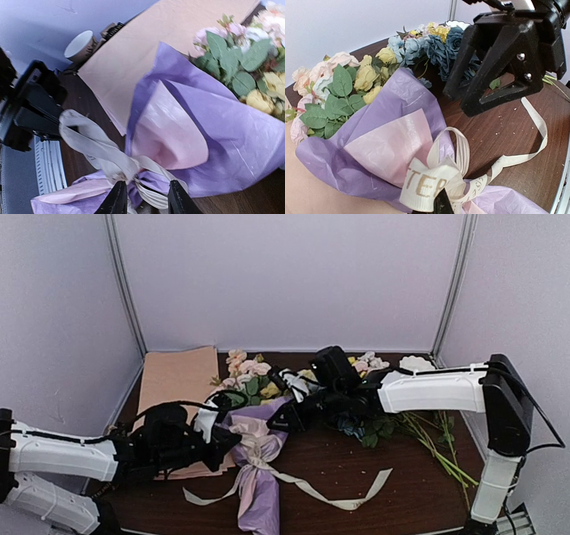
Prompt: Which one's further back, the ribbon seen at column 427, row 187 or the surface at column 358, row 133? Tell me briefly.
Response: The surface at column 358, row 133 is farther.

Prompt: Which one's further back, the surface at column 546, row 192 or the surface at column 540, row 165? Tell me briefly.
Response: The surface at column 540, row 165 is farther.

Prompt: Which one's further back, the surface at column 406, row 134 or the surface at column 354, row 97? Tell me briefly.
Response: The surface at column 354, row 97 is farther.

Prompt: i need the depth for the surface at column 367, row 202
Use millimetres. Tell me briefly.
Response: About 180 mm.

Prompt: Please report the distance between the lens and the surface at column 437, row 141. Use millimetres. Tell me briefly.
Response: Approximately 179 mm.

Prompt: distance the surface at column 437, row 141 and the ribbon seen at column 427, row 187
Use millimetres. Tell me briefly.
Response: Somewhere around 108 mm.

